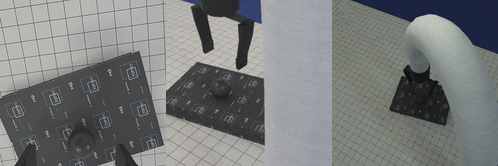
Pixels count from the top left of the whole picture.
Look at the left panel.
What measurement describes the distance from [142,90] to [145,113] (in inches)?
1.48

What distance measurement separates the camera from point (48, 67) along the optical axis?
0.730 ft

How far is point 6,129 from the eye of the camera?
204 millimetres

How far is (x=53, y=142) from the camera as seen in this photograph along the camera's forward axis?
21.3 cm

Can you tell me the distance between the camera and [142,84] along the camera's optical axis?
20.9 cm

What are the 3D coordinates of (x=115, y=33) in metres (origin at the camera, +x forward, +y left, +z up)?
(0.223, -0.053, 0.079)

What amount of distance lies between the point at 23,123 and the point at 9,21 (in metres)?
0.160

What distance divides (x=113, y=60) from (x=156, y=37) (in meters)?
0.090

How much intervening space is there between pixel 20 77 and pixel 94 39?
137 millimetres

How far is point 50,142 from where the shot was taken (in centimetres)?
21.3

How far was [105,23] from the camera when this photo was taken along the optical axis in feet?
0.719

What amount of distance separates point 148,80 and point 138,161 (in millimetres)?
152

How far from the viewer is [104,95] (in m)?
0.208

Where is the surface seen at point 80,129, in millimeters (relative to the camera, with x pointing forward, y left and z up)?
(191, 3, -66)

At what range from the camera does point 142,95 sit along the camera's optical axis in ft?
0.695

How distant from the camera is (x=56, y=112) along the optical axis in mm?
206

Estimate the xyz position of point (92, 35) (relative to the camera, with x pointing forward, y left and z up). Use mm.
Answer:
(220, -15, 76)

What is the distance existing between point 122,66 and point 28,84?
6.04 inches
